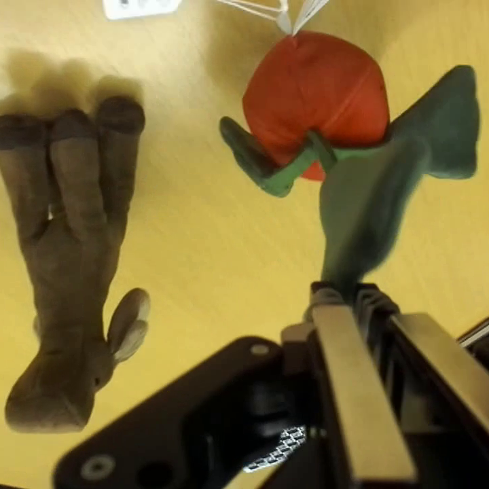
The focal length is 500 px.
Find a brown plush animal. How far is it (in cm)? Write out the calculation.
Position in the image: (65, 158)
Edges: (62, 113), (87, 421)
Span in the image = √((87 - 62)² + (421 - 113)²) = 309 px
Actual span ≈ 18.5 cm
Depth = focal length × actual span / span in the image = 500 × 18.5 / 309 = 29.9 cm
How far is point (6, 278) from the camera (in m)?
0.45
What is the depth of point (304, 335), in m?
0.13
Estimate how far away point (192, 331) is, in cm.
57.1
